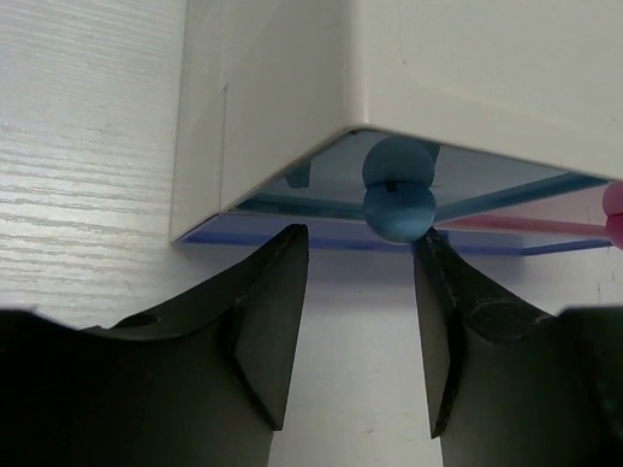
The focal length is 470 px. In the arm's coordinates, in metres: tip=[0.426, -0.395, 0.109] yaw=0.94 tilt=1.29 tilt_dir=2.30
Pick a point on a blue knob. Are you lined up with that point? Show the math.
Blue knob: at (399, 208)
Where the gripper would land if lowered vertically: (359, 235)
Error right in the image ~ -0.010 m (measured in the arm's xy plane; from this camera angle, the point appears right of the landing spot)
Error up in the image ~ 0.000 m
Image right, in the arm's axes = (cos(yaw), sin(yaw)) = (cos(0.94), sin(0.94)) = (0.590, 0.808)
Image up, in the arm's axes = (-sin(yaw), cos(yaw)) = (-0.808, 0.590)
Move = error right * image right + error up * image up = -0.010 * (0.590, 0.808) + 0.000 * (-0.808, 0.590) = (-0.006, -0.008) m
Goal = tip + move = (0.426, -0.395) + (-0.006, -0.008) = (0.420, -0.403) m
Length of the move = sqrt((-0.006)**2 + (-0.008)**2) = 0.010 m
Lined up (within 0.02 m)? 0.010 < 0.02, so yes
